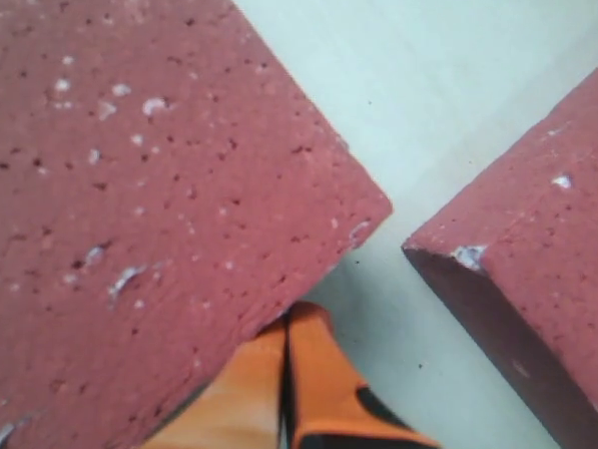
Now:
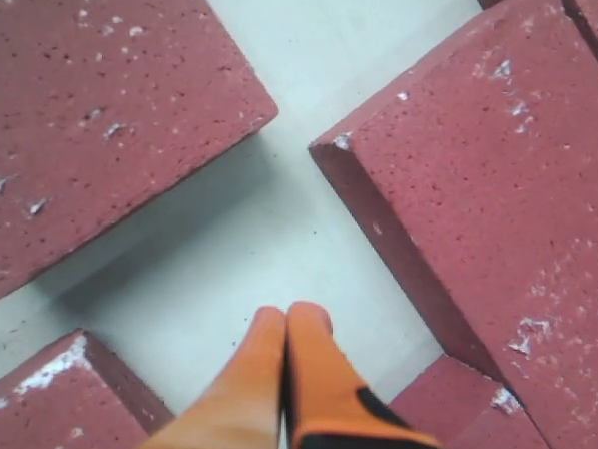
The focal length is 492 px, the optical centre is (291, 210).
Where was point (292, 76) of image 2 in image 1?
[377, 149]
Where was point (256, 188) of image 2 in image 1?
[336, 310]
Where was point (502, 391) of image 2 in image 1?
out of view
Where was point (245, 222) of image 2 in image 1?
hidden
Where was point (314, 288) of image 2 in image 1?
out of view
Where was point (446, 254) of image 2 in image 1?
out of view
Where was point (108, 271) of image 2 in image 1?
hidden
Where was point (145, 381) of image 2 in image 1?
out of view
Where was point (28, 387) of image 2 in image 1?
out of view
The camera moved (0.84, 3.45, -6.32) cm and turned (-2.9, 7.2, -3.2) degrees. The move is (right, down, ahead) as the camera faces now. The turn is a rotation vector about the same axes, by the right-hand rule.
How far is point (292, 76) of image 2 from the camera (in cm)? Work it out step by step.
Same point in image 1: (377, 149)
Lens distortion: small
Corrected for the turn = (377, 149) rotated by (2.9, -7.2, 3.2) degrees = (319, 128)
Disparity in y = 128 - 76 = 52 px
Pixels from centre = 128 - 210 = -82 px
Depth = (focal length × move down - pixels from centre × move ahead) / disparity = (492 × 3.45 - (-82) × (-6.32)) / 52 = (1697.4 - 518.24) / 52 = 1179.16 / 52 = 22.7 cm
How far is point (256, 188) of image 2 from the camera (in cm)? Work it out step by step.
Same point in image 1: (336, 310)
Lens distortion: small
Corrected for the turn = (336, 310) rotated by (2.9, -7.2, 3.2) degrees = (269, 285)
Disparity in y = 285 - 188 = 97 px
Pixels from centre = 285 - 210 = 75 px
Depth = (focal length × move down - pixels from centre × move ahead) / disparity = (492 × 3.45 - 75 × (-6.32)) / 97 = (1697.4 - (-474)) / 97 = 2171.4 / 97 = 22.4 cm
